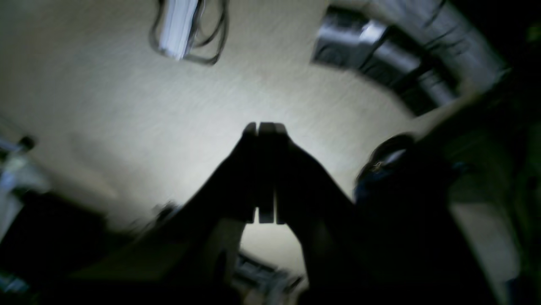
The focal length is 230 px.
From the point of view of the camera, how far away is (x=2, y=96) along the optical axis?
13.71 inches
